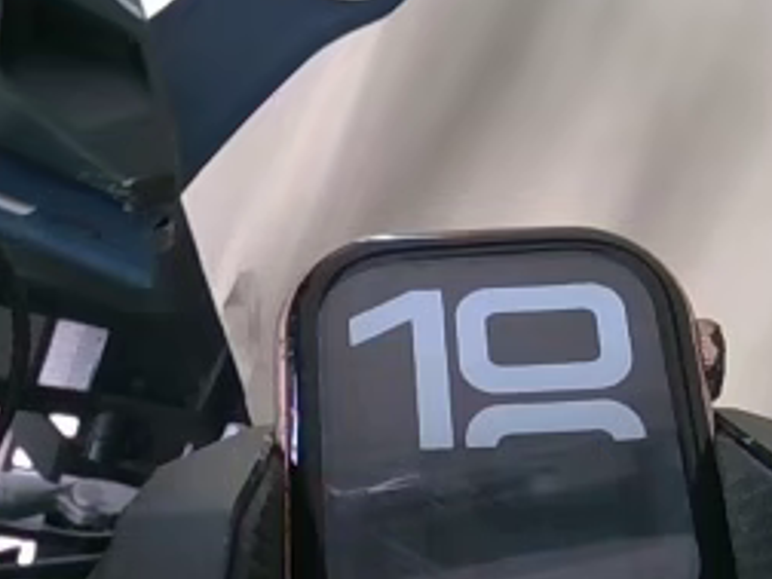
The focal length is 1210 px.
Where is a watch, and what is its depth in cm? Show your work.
Pixel: (500, 461)
Edge pixels: (290, 483), (715, 462)
Apparent span = sqrt((715 - 290)^2 + (483 - 462)^2) = 426 px
Actual span: about 3.3 cm
Distance = focal length * actual span / apparent span = 1210 * 3.3 / 426 = 9.4 cm
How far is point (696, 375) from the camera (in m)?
0.097
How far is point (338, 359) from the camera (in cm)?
10.0
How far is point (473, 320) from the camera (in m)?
0.100
